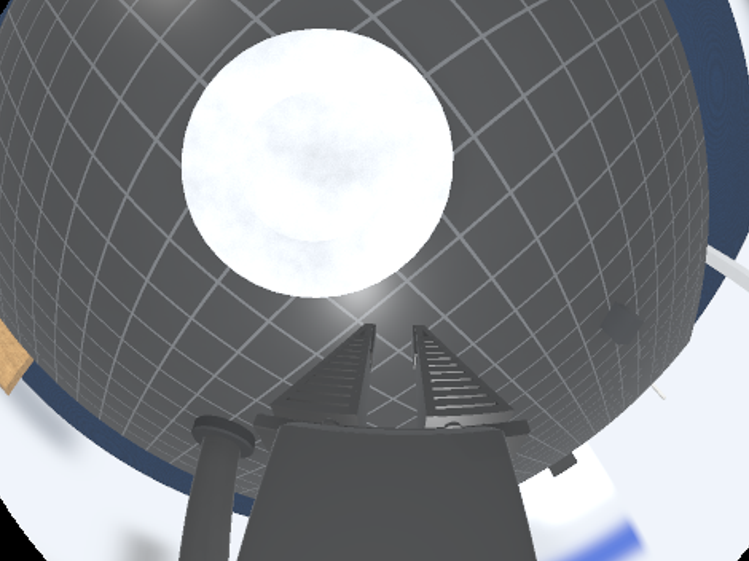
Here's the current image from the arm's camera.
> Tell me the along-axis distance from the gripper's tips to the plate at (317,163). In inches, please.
2.8 inches
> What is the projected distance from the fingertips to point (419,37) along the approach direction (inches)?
3.2 inches
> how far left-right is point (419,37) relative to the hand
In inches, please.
right: 0.6 inches
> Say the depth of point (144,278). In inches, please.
7.4 inches
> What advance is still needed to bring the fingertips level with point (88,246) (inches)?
1.3 inches
